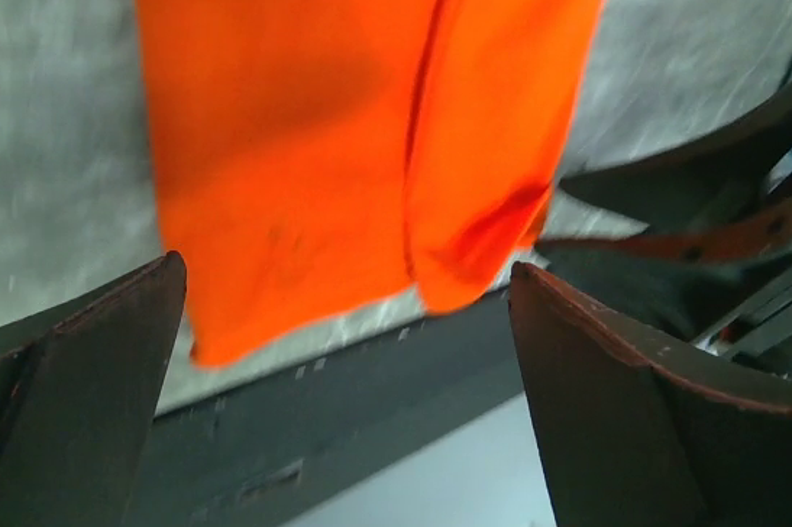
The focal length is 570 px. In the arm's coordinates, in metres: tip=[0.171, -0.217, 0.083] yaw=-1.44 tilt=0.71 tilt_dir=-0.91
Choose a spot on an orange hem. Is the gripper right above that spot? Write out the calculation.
Orange hem: at (298, 142)
Where the gripper would land: (236, 173)
Error right in the image ≈ 0.024 m
Error up in the image ≈ 0.006 m
Image right, in the arm's axes = (cos(yaw), sin(yaw)) = (cos(-1.44), sin(-1.44)) = (0.130, -0.991)
Image up, in the arm's axes = (-sin(yaw), cos(yaw)) = (0.991, 0.130)
Move = error right * image right + error up * image up = 0.024 * (0.130, -0.991) + 0.006 * (0.991, 0.130) = (0.009, -0.023) m
Goal = tip + move = (0.171, -0.217) + (0.009, -0.023) = (0.180, -0.240) m
Distance to move = sqrt(0.009^2 + (-0.023)^2) = 0.025 m
Lined up (within 0.02 m)? 0.025 >= 0.02, so no
